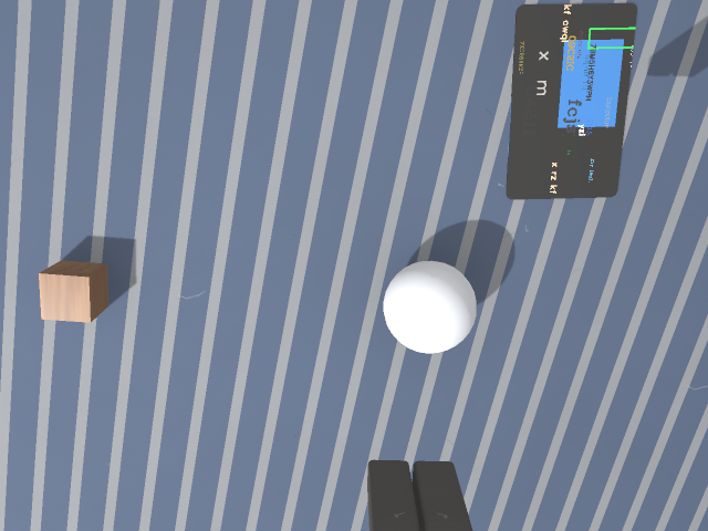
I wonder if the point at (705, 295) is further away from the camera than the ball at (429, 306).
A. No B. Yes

B.

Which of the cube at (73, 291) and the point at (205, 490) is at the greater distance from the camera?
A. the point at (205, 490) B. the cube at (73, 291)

A.

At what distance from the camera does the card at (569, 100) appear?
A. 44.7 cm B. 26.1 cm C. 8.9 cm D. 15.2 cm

B.

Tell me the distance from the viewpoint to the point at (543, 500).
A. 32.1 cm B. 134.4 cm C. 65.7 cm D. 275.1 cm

A.

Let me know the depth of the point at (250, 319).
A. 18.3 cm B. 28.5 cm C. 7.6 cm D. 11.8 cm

B.

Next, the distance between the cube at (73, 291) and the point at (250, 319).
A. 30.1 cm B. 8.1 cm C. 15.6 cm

B.

